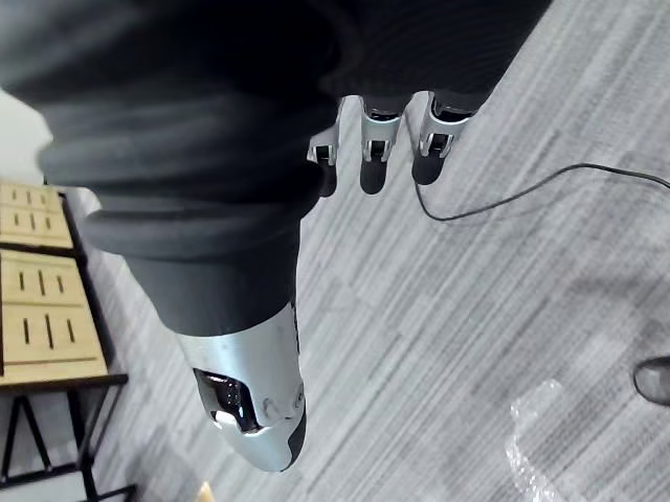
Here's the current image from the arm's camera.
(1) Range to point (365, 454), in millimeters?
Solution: 692
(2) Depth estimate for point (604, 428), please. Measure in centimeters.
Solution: 48.1
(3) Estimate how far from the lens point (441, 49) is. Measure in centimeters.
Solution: 5.7
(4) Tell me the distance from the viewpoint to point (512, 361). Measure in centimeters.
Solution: 56.6
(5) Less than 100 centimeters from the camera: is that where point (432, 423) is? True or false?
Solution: True.
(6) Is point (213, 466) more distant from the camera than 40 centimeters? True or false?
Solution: True.
